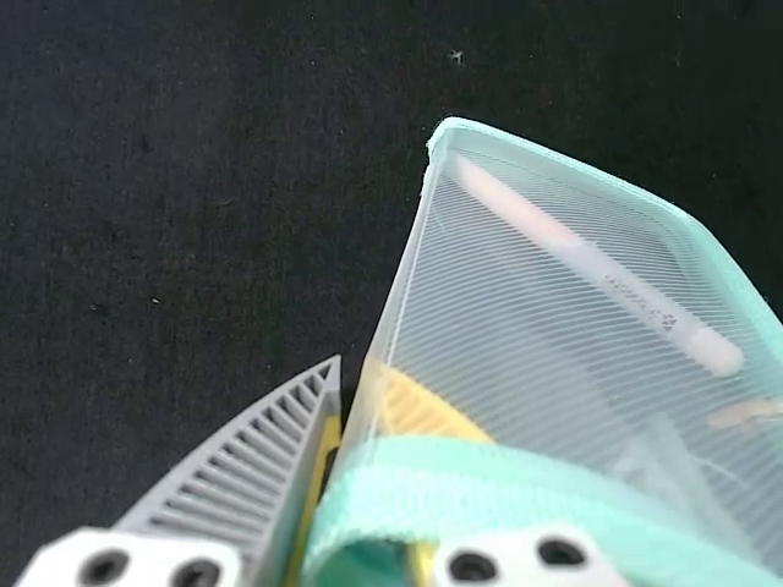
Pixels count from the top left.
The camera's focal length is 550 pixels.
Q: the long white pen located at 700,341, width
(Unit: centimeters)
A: 1.2 cm.
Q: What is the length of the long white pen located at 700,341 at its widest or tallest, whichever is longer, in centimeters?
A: 11.9 cm.
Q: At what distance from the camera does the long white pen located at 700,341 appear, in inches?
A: 7.6 in.
